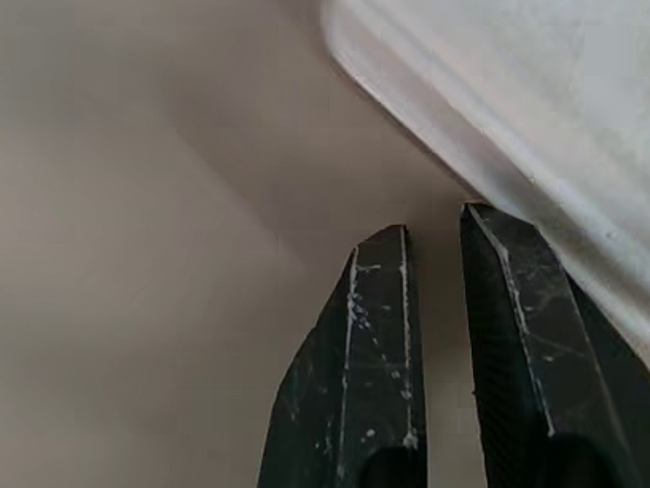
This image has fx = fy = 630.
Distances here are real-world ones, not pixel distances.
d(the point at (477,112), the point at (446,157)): 1 centimeter
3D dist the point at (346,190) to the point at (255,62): 3 centimeters
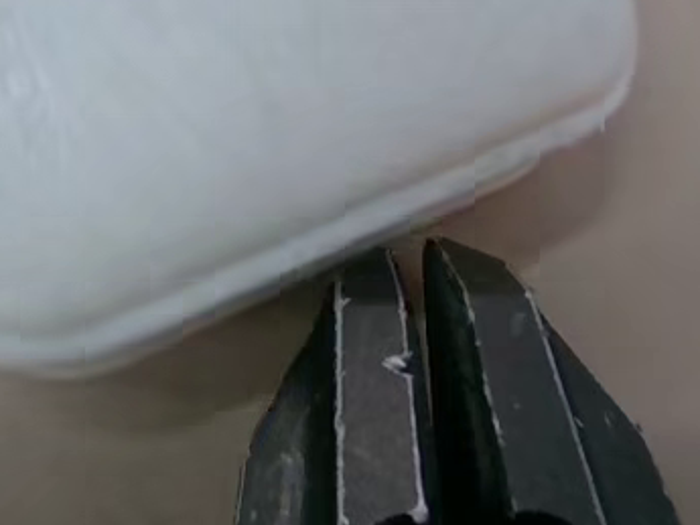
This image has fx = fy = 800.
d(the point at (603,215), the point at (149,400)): 6 centimeters
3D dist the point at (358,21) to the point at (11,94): 4 centimeters
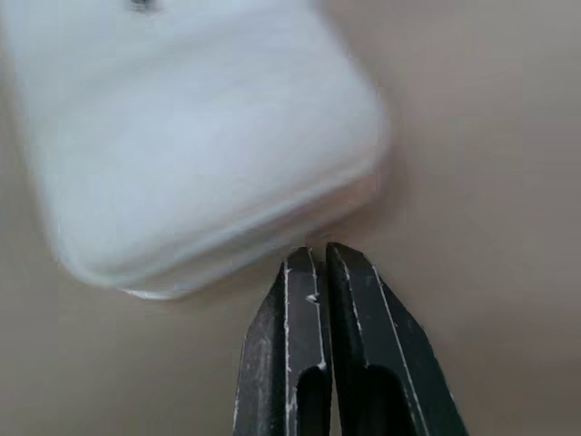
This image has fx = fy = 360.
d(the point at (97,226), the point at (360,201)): 6 centimeters
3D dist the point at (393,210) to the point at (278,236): 3 centimeters
